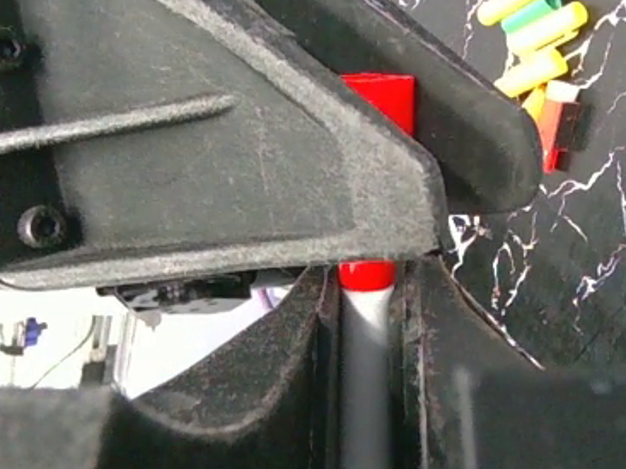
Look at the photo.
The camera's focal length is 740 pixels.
<question>What's the z-distance of point (563, 108) from the camera (m)? Answer in a sentence.</question>
<answer>The estimated depth of point (563, 108) from the camera is 0.317 m.</answer>
<question>If I drew a straight line from point (447, 183) to point (162, 195), how long would it be (m)? Answer in a sentence.</question>
<answer>The distance separating point (447, 183) and point (162, 195) is roughly 0.045 m.</answer>
<question>Please report the distance between the lens and point (200, 287). Give it in m. Answer in a sentence.</question>
<answer>The camera depth at point (200, 287) is 0.444 m.</answer>
<question>What's the range from the camera to point (388, 265) (m)? Answer in a sentence.</question>
<answer>The range from the camera to point (388, 265) is 0.119 m.</answer>
<question>I want to know how far point (447, 183) is from the camera. Give it in m. Answer in a sentence.</question>
<answer>The camera depth at point (447, 183) is 0.110 m.</answer>
<question>What's the camera's distance to point (162, 195) (m)? Answer in a sentence.</question>
<answer>In camera coordinates, point (162, 195) has a depth of 0.120 m.</answer>
